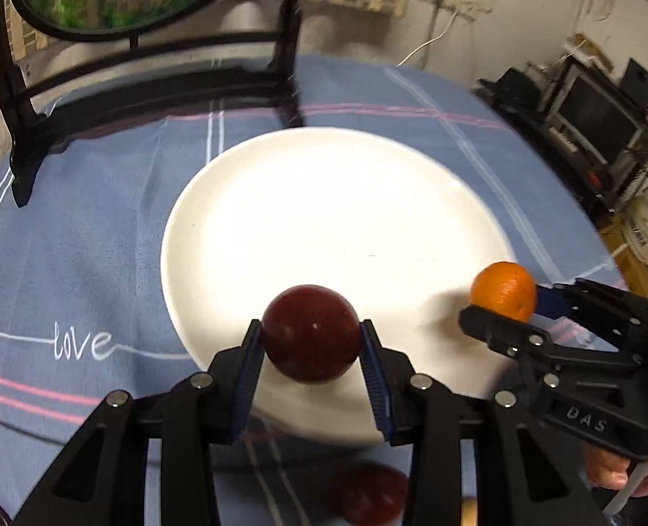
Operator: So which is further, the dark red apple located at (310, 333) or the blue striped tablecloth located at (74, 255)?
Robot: blue striped tablecloth
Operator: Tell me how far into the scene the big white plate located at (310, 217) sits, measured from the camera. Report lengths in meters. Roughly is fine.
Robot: 0.22
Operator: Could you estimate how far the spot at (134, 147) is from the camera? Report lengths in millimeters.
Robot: 241
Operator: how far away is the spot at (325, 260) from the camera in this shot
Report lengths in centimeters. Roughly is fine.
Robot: 20
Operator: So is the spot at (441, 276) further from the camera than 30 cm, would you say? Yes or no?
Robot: No.
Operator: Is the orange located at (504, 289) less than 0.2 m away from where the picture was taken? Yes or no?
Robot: Yes.
